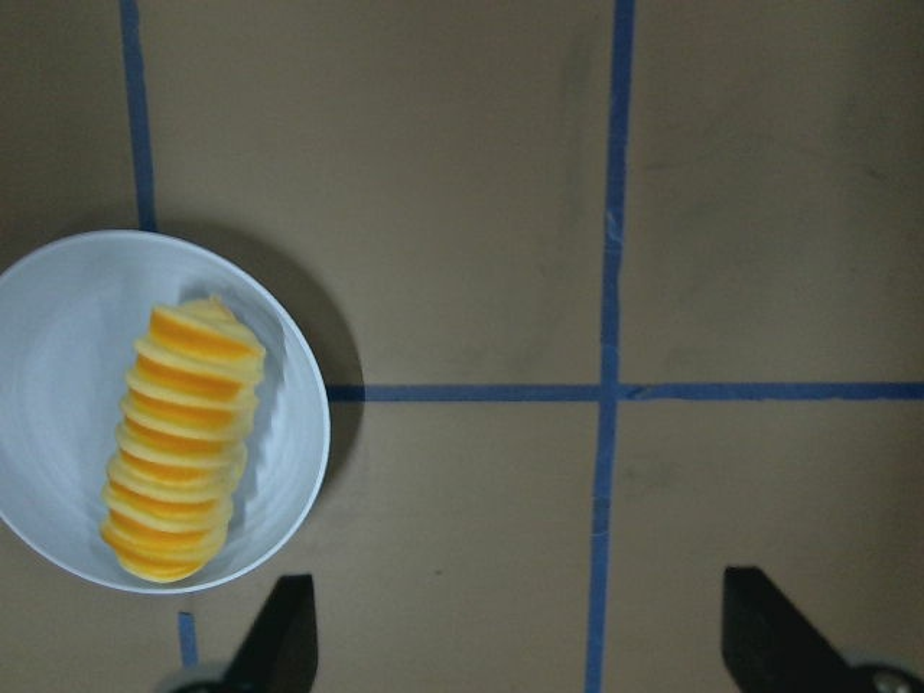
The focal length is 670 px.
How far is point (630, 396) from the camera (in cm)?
36.8
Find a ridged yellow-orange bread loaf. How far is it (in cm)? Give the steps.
Location: (175, 469)
Edges: (153, 581), (210, 298)
Apparent size = √((210 − 153)² + (581 − 298)²) = 289 px
Physical size ≈ 15.3 cm
Distance from the camera = focal length × physical size ÷ apparent size = 670 × 15.3 ÷ 289 = 35.5 cm
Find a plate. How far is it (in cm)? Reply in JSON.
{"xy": [78, 299], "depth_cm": 36.0}
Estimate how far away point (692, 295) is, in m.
0.355
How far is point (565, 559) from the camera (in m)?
0.389
